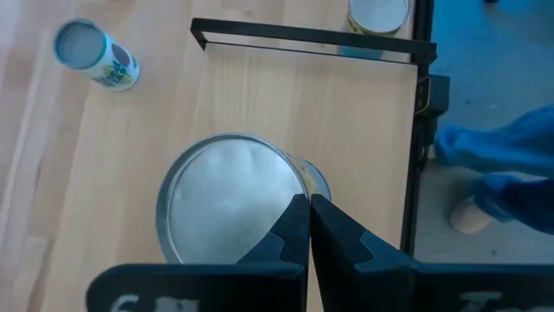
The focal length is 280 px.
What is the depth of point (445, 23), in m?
1.241
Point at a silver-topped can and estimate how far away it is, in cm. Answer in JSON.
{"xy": [87, 51], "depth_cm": 34.9}
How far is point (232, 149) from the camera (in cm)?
12.3
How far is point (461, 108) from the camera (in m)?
1.199
